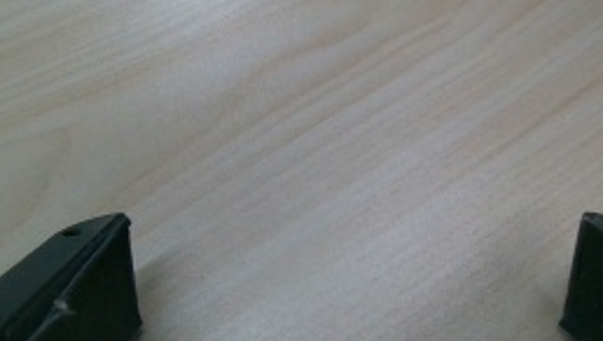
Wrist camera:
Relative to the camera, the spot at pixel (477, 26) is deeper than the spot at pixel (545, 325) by 4.5 cm.
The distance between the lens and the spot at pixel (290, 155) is 12.1 cm.
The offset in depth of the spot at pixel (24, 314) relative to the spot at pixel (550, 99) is -6.9 cm.
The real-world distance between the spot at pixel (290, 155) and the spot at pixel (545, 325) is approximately 6.6 cm.
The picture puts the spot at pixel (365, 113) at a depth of 12.8 cm.
